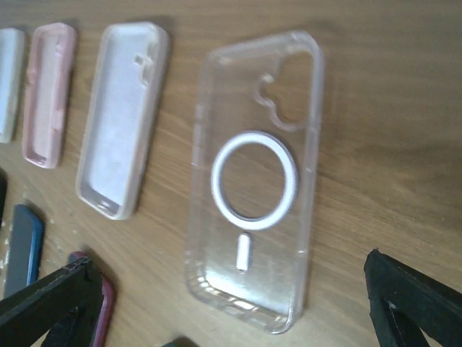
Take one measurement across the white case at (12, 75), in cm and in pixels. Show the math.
True size ≈ 14.1 cm
Edge pixels: (12, 28), (12, 134)
Apparent size = 134 - 28 = 106 px
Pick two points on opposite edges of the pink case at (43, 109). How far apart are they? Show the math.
True size ≈ 15.6 cm
Edge pixels: (36, 165), (55, 23)
Apparent size = √((55 - 36)² + (165 - 23)²) = 143 px
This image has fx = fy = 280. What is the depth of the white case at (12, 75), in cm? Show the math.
Distance = focal length × true size / apparent size = 280 × 14.1 / 106 = 37.2 cm
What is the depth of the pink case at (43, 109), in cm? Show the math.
Distance = focal length × true size / apparent size = 280 × 15.6 / 143 = 30.5 cm
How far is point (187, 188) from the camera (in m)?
0.193
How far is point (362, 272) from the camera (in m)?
0.129
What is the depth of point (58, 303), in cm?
7.1
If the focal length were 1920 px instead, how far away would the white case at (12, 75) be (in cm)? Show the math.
Distance = focal length × true size / apparent size = 1920 × 14.1 / 106 = 255.4 cm
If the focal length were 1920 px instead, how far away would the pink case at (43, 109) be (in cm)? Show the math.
Distance = focal length × true size / apparent size = 1920 × 15.6 / 143 = 209.5 cm
